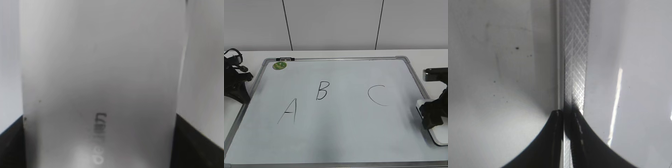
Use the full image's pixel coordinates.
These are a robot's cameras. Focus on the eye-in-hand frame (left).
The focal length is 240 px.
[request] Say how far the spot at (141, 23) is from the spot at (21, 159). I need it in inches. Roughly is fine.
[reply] Around 3 inches.
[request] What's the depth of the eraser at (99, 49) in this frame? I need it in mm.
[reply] Maybe 95 millimeters.
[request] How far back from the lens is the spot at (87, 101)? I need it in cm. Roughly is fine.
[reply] 10 centimeters.
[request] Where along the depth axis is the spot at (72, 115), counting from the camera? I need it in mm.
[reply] Estimated at 100 millimeters.
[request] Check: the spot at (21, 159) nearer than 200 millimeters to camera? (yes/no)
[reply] Yes
